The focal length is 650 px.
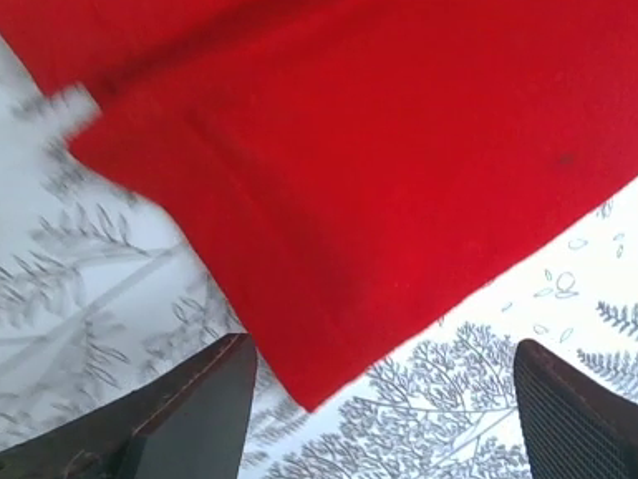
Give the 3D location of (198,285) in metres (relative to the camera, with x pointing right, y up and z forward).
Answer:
(-0.034, -0.013, 0.189)

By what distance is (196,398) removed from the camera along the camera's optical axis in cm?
10.9

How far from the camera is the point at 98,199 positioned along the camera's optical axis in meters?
0.18

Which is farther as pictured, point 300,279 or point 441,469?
point 441,469

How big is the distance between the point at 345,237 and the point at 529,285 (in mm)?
71

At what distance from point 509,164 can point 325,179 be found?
0.06 metres

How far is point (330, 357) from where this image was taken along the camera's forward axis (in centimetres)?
20.5

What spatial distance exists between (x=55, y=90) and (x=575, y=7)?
0.15 m

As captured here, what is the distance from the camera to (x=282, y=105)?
17.9cm

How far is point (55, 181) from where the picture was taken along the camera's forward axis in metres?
0.17

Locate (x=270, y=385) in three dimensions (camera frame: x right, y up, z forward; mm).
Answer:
(-15, -46, 204)

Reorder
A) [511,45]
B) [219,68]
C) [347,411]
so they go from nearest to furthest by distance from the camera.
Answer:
[219,68], [511,45], [347,411]

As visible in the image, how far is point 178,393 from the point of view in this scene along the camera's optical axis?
107 mm

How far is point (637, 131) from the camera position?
211 millimetres

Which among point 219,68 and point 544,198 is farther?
point 544,198

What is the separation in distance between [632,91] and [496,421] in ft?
0.41

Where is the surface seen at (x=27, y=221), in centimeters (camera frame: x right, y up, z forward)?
(-7.3, 0.4, 17.3)

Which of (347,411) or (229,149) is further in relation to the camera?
(347,411)

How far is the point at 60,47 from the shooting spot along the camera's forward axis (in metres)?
0.15

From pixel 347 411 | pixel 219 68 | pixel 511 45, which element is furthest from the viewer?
pixel 347 411

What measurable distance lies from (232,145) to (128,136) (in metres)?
0.03

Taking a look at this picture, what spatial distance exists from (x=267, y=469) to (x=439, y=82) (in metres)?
0.13

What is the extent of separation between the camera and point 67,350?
18.4 cm
